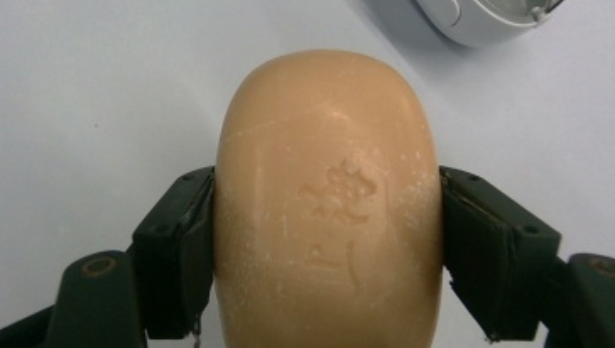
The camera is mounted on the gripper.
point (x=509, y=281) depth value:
7.1 centimeters.
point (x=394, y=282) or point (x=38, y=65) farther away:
Point (x=38, y=65).
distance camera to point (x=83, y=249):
18.0 centimeters.
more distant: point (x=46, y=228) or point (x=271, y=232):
Point (x=46, y=228).
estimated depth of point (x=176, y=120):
20.3 centimeters.
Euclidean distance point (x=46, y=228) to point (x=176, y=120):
8.5 centimeters.
